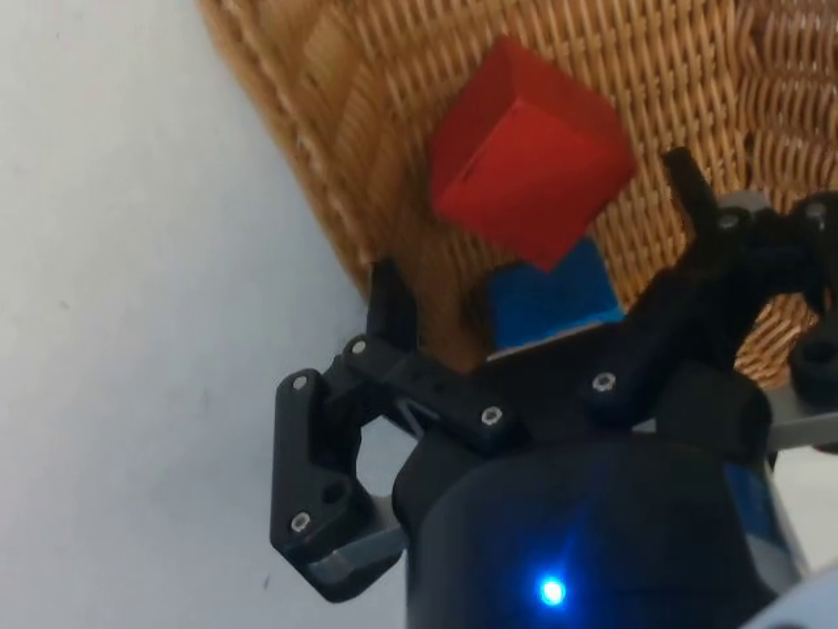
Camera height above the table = 28.7 cm
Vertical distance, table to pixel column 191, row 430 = 0.0 cm
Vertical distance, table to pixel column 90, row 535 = 0.0 cm
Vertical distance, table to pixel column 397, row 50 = 1.5 cm
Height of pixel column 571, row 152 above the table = 6.6 cm
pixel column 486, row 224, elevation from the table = 6.5 cm
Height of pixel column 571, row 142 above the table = 6.6 cm
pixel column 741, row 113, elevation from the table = 1.9 cm
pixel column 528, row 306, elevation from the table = 4.6 cm
